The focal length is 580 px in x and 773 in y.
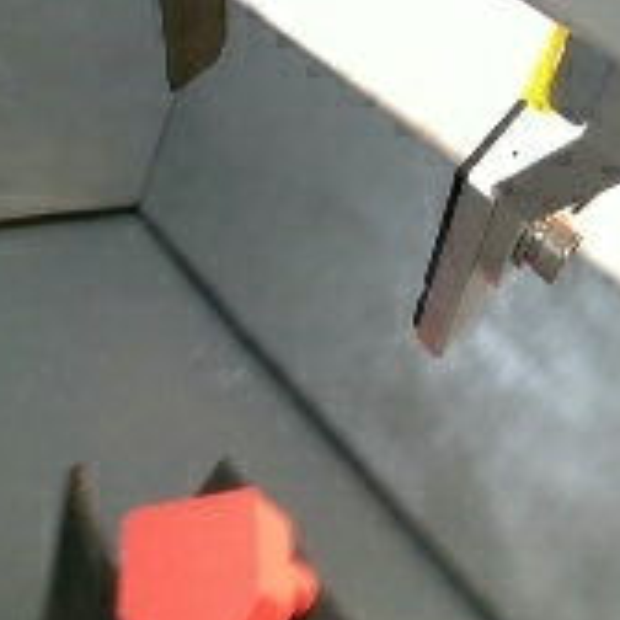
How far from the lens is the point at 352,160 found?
505 millimetres

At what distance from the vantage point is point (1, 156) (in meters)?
0.431

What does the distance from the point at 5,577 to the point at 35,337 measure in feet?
0.467

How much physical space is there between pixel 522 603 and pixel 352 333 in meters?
0.175

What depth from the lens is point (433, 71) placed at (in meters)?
0.582

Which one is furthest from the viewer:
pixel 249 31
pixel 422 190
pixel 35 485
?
pixel 249 31

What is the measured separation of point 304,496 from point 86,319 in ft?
0.592

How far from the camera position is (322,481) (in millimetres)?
396

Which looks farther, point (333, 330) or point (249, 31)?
point (249, 31)

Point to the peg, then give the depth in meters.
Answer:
[212, 596], 0.192 meters

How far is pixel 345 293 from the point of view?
45.9 centimetres

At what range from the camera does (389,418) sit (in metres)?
0.419

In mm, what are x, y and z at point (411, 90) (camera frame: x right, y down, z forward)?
(103, -169, 596)

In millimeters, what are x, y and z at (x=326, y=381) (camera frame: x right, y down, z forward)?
(12, 40, 436)

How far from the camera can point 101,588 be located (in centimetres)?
21.4

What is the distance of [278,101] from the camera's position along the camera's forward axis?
542 mm

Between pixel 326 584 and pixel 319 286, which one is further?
pixel 319 286
